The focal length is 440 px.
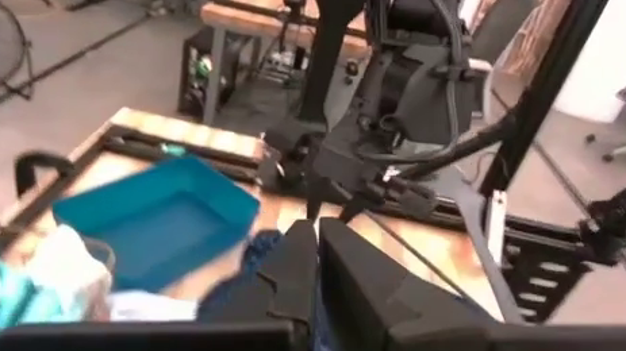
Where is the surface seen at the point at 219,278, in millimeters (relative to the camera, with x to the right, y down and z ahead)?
(-134, 148, 622)

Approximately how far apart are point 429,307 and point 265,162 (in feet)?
2.660

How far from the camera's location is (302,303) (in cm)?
6.5

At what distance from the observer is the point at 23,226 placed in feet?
1.985

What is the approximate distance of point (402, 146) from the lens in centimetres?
42.2

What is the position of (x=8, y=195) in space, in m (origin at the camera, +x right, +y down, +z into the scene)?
(-1.338, 0.088, 1.818)

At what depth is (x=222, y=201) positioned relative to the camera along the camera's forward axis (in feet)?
2.405

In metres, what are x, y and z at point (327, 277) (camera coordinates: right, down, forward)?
(0.003, 0.021, 0.090)

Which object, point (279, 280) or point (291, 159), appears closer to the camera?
point (279, 280)

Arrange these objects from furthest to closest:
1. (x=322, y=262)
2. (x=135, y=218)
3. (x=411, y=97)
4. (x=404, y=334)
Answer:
1. (x=135, y=218)
2. (x=411, y=97)
3. (x=322, y=262)
4. (x=404, y=334)

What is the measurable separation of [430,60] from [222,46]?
179.7 centimetres

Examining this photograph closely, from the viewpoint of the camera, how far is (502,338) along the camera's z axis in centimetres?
3.7

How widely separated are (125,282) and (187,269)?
99 mm

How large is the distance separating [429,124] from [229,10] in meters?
1.894

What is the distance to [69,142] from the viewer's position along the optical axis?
226.0cm

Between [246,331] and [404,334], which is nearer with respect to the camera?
[246,331]

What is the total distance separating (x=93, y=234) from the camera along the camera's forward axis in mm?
639

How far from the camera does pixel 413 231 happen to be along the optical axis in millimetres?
830

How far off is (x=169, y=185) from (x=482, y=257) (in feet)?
1.729

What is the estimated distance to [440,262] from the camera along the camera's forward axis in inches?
30.29

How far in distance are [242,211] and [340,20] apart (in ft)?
1.117

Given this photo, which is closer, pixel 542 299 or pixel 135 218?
pixel 135 218

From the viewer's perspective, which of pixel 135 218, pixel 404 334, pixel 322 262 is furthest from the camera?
pixel 135 218
